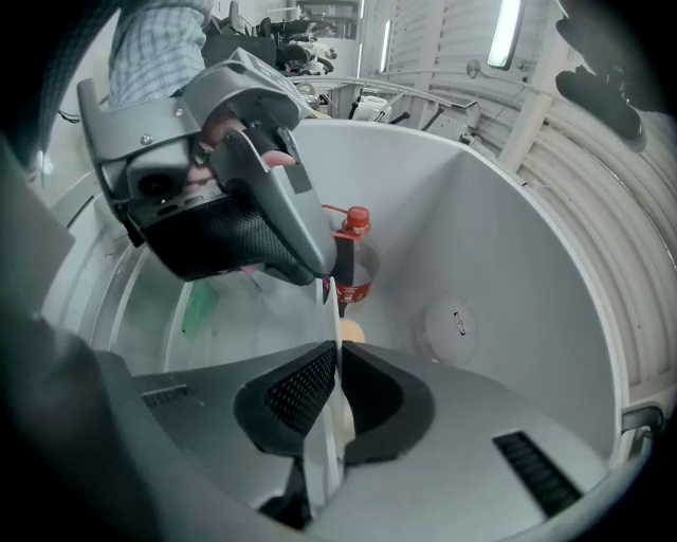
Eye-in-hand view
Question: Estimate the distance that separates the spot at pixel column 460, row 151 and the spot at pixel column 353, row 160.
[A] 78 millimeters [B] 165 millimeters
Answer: B

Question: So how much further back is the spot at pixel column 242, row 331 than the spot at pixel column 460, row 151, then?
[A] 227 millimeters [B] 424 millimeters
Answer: A

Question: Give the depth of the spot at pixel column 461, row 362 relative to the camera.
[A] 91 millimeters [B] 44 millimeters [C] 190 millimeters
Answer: C

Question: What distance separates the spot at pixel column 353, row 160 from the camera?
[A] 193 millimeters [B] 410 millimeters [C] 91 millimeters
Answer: A

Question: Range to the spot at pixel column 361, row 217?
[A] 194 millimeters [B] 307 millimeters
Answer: A

